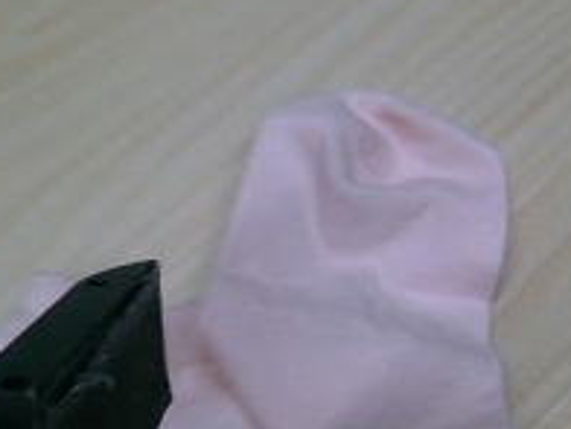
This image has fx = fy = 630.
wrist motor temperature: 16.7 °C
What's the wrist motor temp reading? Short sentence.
The wrist motor temperature reads 16.7 °C.
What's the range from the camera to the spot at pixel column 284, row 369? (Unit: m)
It's roughly 0.179 m from the lens.
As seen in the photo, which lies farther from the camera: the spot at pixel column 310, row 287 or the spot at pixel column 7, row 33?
The spot at pixel column 7, row 33 lies farther out.
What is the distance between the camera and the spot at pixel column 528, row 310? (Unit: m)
Looks like 0.182 m.
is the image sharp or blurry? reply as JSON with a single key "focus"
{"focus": "blurry"}
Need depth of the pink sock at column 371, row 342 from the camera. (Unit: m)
Roughly 0.181 m from the viewpoint.
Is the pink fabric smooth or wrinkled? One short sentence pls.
The pink fabric is wrinkled, mostly near its rounded end.
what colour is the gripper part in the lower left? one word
Black
